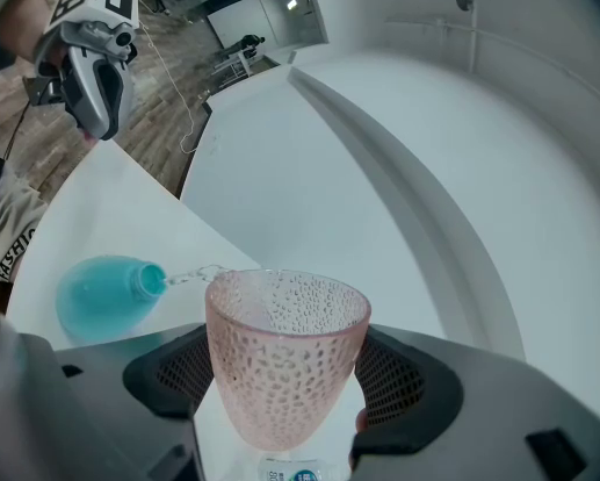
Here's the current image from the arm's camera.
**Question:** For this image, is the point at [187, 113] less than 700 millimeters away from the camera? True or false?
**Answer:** False.

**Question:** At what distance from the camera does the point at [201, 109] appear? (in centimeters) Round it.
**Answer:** Roughly 206 centimeters from the viewpoint.

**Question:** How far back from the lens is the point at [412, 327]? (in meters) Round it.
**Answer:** I'd say 0.49 meters.

